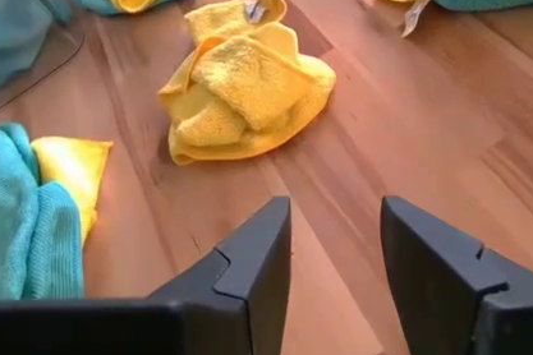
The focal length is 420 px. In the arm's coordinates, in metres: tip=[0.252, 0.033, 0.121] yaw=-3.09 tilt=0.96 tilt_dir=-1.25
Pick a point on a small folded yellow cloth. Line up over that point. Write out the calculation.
Small folded yellow cloth: pixel (247, 78)
Where the gripper would land: (412, 304)
Offset right in the picture ≈ -0.085 m
Offset up in the picture ≈ 0.141 m
Picture right, in the arm's axes = (cos(yaw), sin(yaw)) = (cos(-3.09), sin(-3.09)) = (-0.999, -0.052)
Picture up, in the arm's axes = (-sin(yaw), cos(yaw)) = (0.052, -0.999)
Move = offset right · picture right + offset up · picture up = -0.085 · (-0.999, -0.052) + 0.141 · (0.052, -0.999) = (0.092, -0.136) m
Goal = tip + move = (0.252, 0.033) + (0.092, -0.136) = (0.344, -0.103) m
Distance to move = √(0.092² + (-0.136)²) = 0.164 m
Lined up already (within 0.02 m)? 0.164 ≥ 0.02, so no
